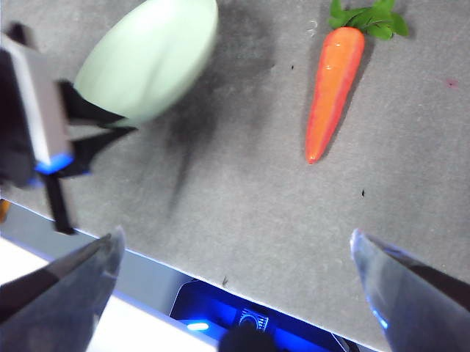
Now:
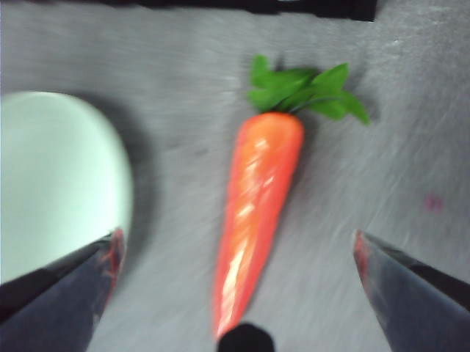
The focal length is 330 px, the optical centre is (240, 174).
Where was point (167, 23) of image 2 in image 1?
out of view
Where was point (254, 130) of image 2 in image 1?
[334, 37]
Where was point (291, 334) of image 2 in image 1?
[353, 168]
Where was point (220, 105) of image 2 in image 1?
[306, 38]
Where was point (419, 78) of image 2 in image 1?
[442, 12]
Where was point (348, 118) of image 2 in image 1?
[394, 38]
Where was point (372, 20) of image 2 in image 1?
out of view
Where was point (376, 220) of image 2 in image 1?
[413, 97]
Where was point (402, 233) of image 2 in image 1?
[430, 103]
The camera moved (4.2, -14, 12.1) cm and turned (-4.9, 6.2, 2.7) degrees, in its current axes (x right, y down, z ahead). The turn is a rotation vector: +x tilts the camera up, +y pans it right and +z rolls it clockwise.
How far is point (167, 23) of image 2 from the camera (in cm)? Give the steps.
In image 1: out of view, so can't triangulate
Depth by eye ≈ 28.2 cm
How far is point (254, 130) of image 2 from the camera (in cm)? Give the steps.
In image 1: (334, 37)
Lens distortion: small
Without the rotation = (334, 37) rotated by (4.9, -6.2, -2.7) degrees = (292, 3)
Parallax in y = 3 - 130 = -127 px
Pixels from centre = 3 - 174 = -171 px
Depth = (focal length · move down - pixels from centre · move ahead) / parallax = (330 · (-14) - (-171) · 12.1) / (-127) = (-4620 - (-2069.1)) / (-127) = -2550.9 / (-127) = 20.1 cm
